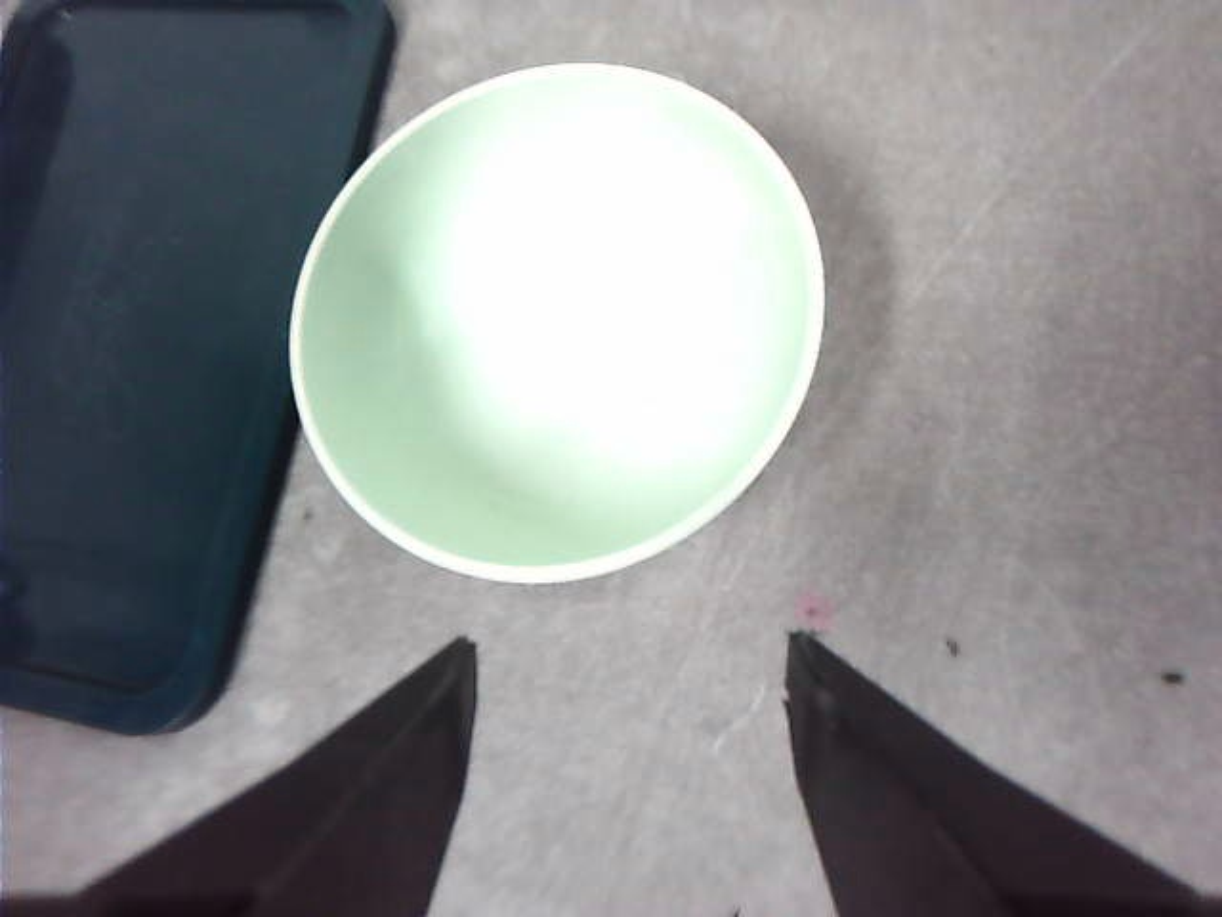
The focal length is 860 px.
In the real world, how wide is the bowl, in meters? Digits only.
Answer: 0.135
